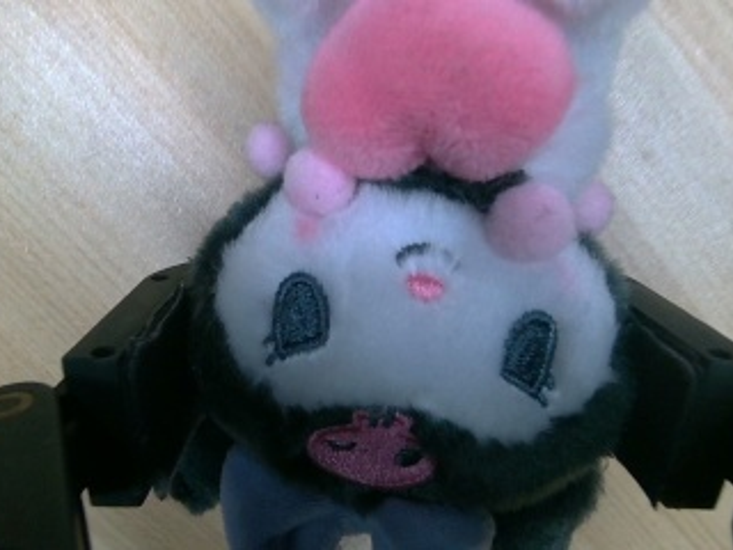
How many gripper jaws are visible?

Two

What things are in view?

A plush toy, black gripper jaws, a wood-grain surface

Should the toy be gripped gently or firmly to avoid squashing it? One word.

Gently

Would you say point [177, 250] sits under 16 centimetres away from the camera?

Yes.

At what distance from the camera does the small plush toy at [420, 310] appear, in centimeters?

That's 6.2 centimetres.

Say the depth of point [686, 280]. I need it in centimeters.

It's roughly 11.7 centimetres from the lens.

